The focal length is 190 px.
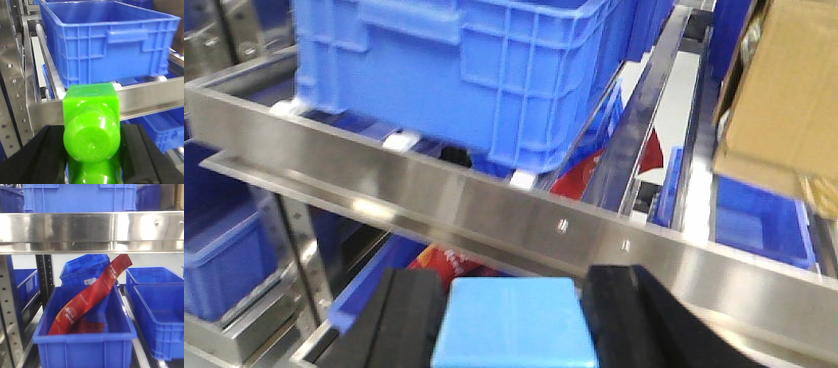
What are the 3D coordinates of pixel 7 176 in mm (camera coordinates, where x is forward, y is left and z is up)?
(69, 30, -30)

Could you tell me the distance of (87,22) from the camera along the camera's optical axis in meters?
0.855

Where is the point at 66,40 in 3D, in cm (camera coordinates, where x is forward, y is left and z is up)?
(44.2, 6.1, 12.1)

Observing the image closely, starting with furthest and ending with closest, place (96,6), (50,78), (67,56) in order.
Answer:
(96,6)
(50,78)
(67,56)

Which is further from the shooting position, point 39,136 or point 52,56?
point 52,56

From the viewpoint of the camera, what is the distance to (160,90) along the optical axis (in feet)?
1.777

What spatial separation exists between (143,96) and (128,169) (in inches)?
18.24

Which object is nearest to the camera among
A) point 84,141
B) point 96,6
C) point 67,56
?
point 84,141

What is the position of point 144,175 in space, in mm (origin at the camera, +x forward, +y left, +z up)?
(74, -20, -31)

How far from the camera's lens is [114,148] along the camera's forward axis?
9.3 centimetres

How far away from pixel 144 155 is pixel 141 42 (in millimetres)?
463

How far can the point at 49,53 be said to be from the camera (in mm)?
703

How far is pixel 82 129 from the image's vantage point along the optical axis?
8.9 cm

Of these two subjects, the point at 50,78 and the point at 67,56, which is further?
the point at 50,78

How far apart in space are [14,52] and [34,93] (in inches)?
4.61

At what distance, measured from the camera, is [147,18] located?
1.928ft

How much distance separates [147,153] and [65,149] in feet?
0.129

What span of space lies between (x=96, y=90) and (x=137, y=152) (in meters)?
0.041

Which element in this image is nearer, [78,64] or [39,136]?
[39,136]

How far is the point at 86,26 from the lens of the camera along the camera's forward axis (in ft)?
1.415

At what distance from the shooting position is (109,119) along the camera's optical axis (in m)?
0.093

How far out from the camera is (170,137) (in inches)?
35.64

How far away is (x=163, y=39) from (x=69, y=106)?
498 millimetres
